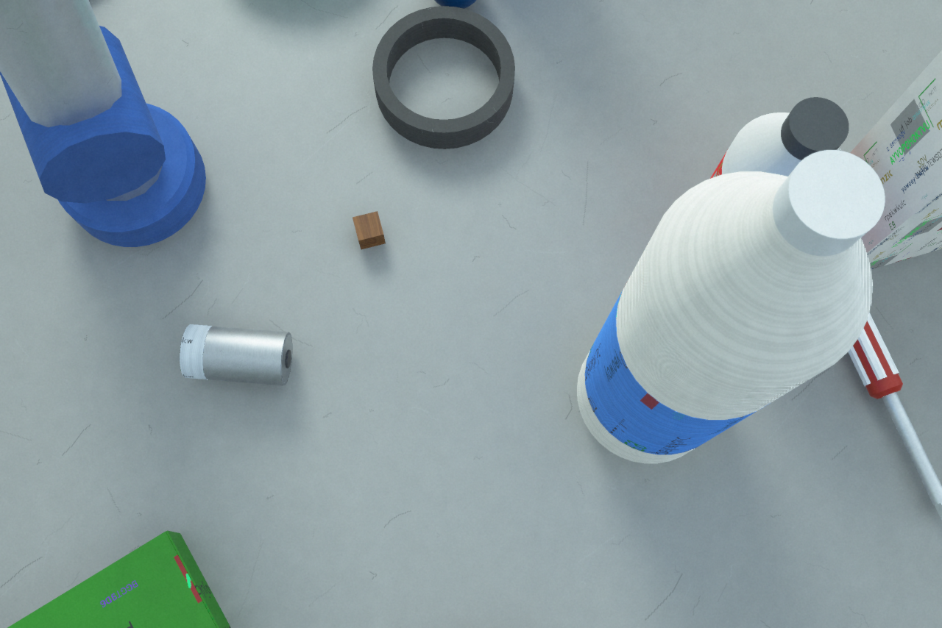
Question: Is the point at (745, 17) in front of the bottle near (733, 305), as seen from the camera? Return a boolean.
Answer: False

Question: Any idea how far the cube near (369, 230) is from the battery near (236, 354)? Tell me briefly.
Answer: Somewhere around 11.5cm.

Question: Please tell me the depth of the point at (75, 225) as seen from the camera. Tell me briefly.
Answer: Somewhere near 62.1cm.

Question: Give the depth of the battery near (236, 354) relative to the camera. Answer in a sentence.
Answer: It's roughly 56.4cm from the lens.

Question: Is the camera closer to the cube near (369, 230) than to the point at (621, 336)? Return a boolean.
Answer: False

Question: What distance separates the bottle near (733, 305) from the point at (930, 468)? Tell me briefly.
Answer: approx 30.8cm

